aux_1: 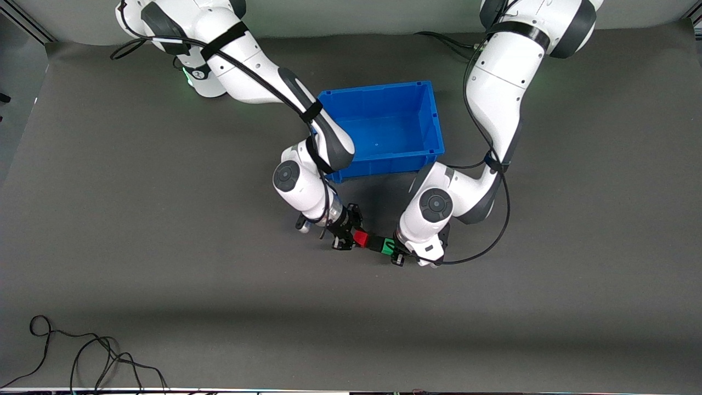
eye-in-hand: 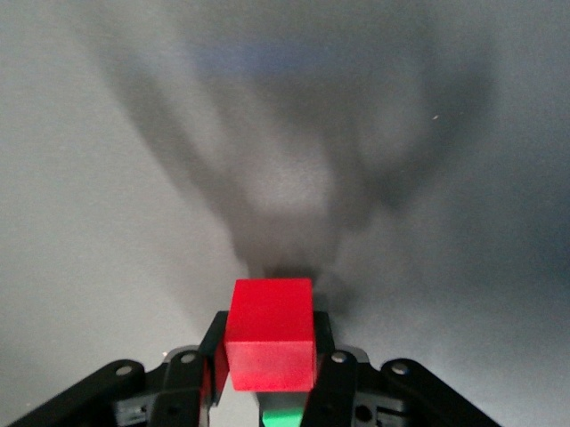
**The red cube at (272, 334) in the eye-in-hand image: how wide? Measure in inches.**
Roughly 1.3 in

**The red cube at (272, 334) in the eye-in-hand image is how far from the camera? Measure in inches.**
Roughly 5.1 in

